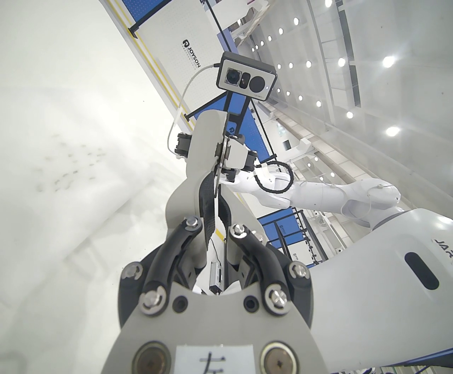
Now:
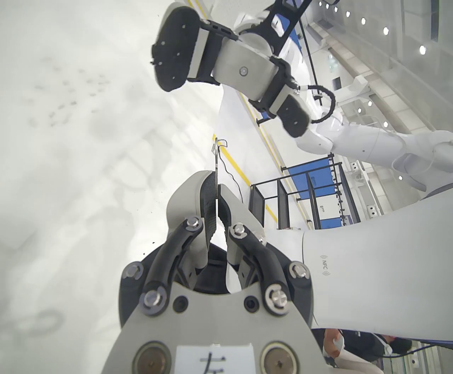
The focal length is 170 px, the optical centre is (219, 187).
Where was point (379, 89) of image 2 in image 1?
[321, 147]
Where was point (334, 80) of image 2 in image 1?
[284, 142]
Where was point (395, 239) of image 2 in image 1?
[356, 270]
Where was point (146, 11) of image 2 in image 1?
[135, 98]
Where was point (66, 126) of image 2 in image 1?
[68, 191]
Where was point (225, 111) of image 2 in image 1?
hidden
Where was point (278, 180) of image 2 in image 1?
hidden
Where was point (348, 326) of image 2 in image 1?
[338, 366]
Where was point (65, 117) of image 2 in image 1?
[68, 183]
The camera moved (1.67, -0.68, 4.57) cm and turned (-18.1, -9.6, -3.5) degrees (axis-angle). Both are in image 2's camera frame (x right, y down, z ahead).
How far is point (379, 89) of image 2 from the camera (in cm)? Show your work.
Match in image 1: (321, 147)
Lens distortion: too large to triangulate
Depth ≈ 428.2 cm
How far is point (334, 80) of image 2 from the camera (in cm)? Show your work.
Match in image 1: (284, 142)
Lens distortion: too large to triangulate
Depth ≈ 484.1 cm
